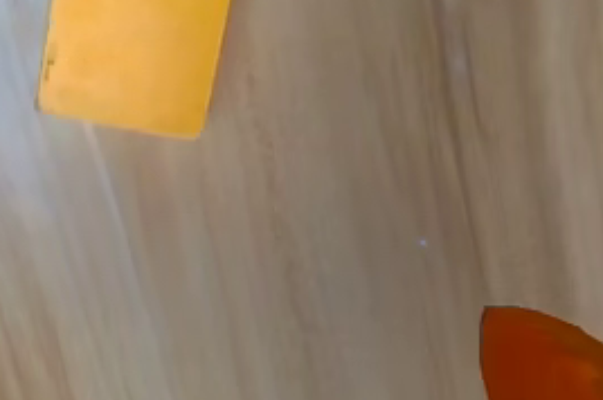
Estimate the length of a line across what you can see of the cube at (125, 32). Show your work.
Real size ≈ 3.8 cm
Edge pixels: (48, 19), (220, 50)
Size in the image = √((220 - 48)² + (50 - 19)²) = 175 px
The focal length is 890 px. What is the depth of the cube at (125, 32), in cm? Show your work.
Distance from the camera = focal length × real size / size in the image = 890 × 3.8 / 175 = 19.3 cm
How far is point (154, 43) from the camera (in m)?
0.194
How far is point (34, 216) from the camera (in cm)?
24.7
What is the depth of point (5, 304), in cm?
25.6
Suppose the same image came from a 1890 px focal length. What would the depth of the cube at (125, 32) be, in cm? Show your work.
Distance from the camera = focal length × real size / size in the image = 1890 × 3.8 / 175 = 41.0 cm
